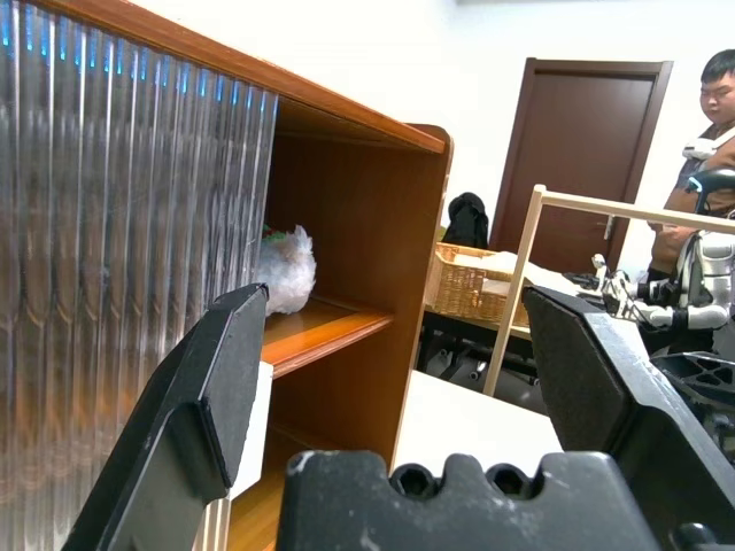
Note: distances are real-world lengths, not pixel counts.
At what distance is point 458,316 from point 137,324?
1.080 meters

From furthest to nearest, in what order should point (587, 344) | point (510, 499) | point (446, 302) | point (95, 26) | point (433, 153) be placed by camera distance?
point (446, 302)
point (433, 153)
point (95, 26)
point (587, 344)
point (510, 499)

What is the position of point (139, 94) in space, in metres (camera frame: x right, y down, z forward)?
(-0.087, -0.069, 0.172)

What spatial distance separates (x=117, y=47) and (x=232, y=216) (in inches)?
3.39

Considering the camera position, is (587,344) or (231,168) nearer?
(587,344)

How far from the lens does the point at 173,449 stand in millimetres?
70

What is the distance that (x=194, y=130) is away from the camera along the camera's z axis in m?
0.197

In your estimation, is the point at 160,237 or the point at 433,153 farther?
the point at 433,153

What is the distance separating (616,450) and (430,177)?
0.344 metres

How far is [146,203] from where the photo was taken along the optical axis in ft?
0.604

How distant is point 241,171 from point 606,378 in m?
0.194

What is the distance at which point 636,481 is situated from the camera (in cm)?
7.4

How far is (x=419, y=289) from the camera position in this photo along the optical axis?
412 millimetres

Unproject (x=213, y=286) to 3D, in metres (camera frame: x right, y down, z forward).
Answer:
(-0.075, 0.005, 0.223)

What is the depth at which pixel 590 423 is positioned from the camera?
8.1cm

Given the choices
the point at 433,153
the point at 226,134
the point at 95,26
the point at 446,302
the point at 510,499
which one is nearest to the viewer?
the point at 510,499

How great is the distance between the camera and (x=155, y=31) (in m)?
0.169

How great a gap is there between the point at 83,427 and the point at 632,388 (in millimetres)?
196

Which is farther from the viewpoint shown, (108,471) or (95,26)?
(95,26)

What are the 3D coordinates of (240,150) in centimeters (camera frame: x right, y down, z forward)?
(-6.2, -6.1, 22.3)

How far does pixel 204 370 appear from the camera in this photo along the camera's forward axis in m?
0.075

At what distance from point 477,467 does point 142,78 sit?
180mm

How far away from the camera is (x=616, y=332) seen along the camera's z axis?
85mm
